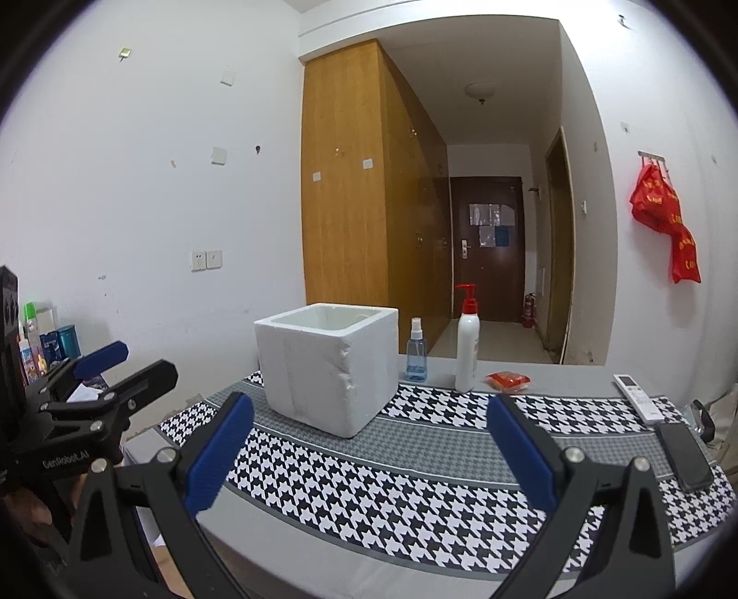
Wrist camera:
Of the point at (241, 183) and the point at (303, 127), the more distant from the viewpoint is the point at (303, 127).
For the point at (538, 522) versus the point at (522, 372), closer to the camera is the point at (538, 522).
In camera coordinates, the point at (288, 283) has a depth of 5.6ft.
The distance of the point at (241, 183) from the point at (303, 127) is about 2.3ft.
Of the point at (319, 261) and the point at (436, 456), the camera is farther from the point at (319, 261).
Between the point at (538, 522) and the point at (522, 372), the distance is 1.3ft.
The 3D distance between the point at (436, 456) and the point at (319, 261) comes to 5.2ft.
